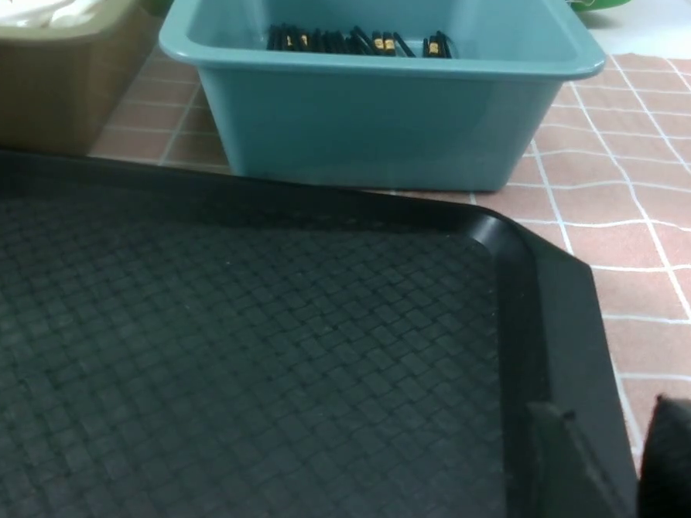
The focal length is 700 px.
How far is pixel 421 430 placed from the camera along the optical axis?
0.924 feet

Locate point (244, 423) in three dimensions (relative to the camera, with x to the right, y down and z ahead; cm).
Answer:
(-4.0, 6.6, 28.0)

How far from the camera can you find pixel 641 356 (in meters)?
0.334

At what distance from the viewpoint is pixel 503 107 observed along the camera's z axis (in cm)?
37.4

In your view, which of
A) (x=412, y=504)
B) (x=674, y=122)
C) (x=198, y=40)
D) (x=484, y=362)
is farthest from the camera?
(x=674, y=122)

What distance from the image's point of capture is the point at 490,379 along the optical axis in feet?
1.002

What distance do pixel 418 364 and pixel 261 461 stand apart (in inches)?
3.27

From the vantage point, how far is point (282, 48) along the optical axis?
1.900 feet

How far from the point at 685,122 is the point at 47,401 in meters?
0.471

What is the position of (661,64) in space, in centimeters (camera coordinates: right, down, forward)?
(27.3, -16.8, 60.9)

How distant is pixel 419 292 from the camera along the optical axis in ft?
1.140

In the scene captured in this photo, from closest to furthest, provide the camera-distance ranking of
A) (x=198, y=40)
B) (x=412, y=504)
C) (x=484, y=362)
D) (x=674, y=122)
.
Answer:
(x=412, y=504), (x=484, y=362), (x=198, y=40), (x=674, y=122)

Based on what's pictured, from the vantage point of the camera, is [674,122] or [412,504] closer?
[412,504]

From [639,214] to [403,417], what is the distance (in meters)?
0.229

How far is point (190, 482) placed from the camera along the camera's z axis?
0.258 m

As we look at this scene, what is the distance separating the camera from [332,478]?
263 millimetres

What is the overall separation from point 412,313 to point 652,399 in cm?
11.3

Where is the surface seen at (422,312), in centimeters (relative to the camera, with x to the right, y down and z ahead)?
(3.7, 2.6, 33.6)

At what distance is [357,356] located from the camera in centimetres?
31.2

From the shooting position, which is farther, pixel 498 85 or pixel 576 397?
pixel 498 85

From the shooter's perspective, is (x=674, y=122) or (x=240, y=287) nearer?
(x=240, y=287)

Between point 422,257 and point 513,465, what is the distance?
0.427 feet

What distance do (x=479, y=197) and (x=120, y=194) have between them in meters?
0.211
